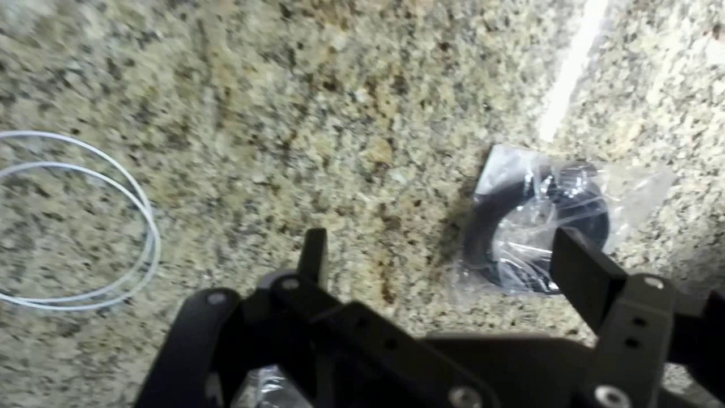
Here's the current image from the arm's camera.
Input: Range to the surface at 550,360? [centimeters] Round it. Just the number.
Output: 9
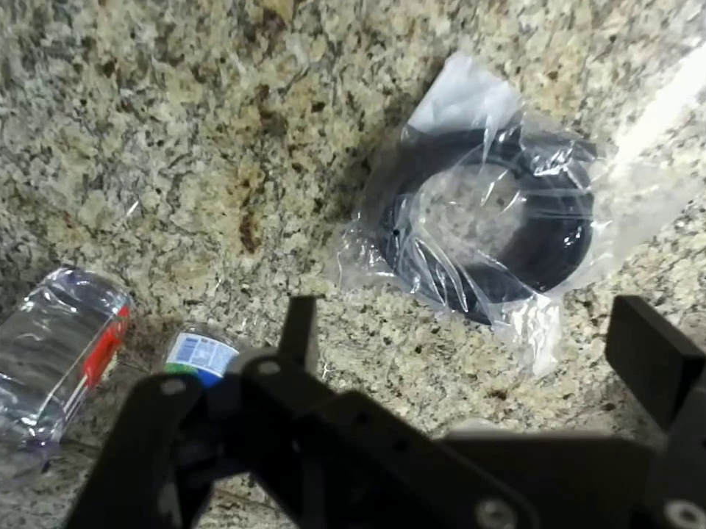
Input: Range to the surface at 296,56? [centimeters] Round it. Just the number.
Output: 30
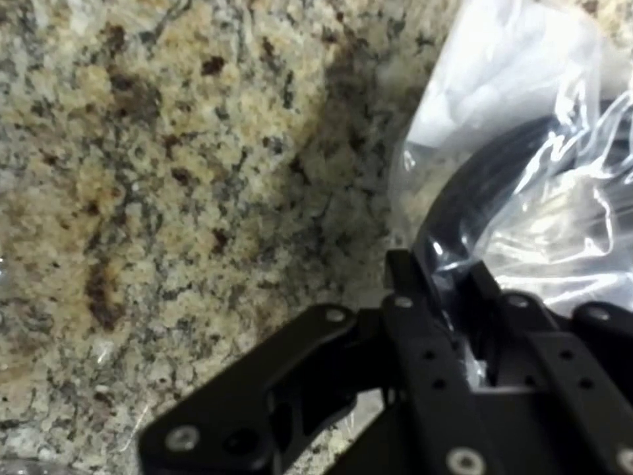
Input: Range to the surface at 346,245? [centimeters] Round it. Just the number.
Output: 19
